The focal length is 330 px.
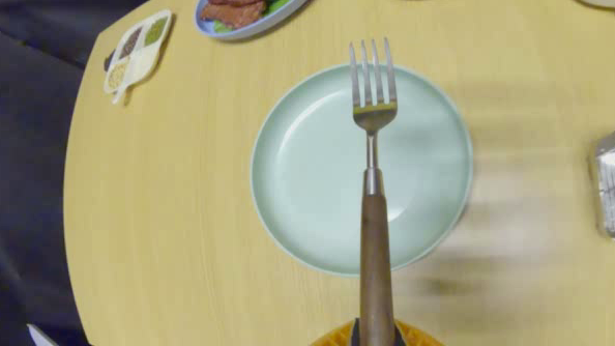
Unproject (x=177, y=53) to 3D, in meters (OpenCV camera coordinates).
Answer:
(-0.213, -0.208, 0.460)

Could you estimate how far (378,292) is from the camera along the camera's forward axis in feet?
0.388

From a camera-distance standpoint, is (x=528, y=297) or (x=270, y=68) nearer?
(x=528, y=297)

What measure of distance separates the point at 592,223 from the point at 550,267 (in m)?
0.059

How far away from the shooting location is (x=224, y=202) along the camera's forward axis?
36.3 centimetres

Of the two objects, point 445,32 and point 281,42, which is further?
point 281,42

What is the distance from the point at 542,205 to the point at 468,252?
0.257 feet

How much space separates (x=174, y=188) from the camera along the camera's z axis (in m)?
0.400

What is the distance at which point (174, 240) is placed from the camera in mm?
387

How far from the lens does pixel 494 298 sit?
22.7 cm

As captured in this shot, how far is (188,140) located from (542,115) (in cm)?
39.3

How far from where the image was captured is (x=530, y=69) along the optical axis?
24.7 centimetres

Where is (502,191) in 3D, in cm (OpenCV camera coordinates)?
(16.1, 1.7, 24.3)

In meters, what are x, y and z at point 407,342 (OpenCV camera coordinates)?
(0.034, 0.074, 0.107)

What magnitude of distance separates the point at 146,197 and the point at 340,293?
0.300 metres

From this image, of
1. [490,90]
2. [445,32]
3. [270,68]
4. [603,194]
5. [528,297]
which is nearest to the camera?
[603,194]

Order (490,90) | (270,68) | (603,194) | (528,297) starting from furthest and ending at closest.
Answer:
(270,68) → (490,90) → (528,297) → (603,194)

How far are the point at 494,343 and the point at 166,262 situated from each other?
384 millimetres

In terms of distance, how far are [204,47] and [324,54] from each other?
0.202 m

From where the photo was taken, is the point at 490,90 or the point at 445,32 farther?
the point at 445,32

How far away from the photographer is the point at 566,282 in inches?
7.90

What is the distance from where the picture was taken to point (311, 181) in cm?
31.5

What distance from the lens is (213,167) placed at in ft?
1.239
